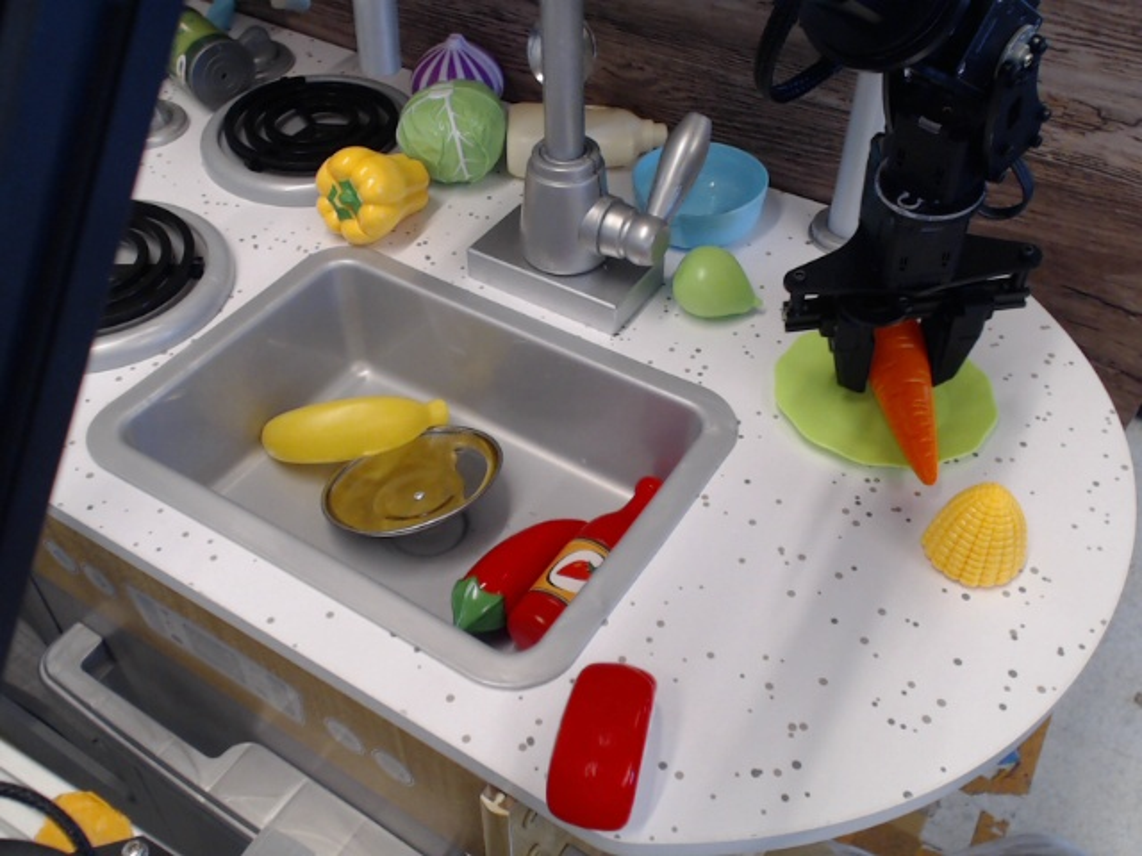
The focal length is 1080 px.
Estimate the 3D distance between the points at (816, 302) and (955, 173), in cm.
9.1
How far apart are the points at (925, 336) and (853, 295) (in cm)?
6.6
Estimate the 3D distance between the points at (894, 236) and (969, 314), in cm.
5.9
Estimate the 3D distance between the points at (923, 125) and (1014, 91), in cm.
3.3
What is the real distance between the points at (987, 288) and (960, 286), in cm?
1.1
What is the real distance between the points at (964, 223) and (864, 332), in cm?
6.3
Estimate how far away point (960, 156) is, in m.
0.38
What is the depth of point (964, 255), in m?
0.44
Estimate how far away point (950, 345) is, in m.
0.46
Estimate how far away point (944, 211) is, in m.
0.40
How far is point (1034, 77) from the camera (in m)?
0.36
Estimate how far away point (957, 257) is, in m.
0.43
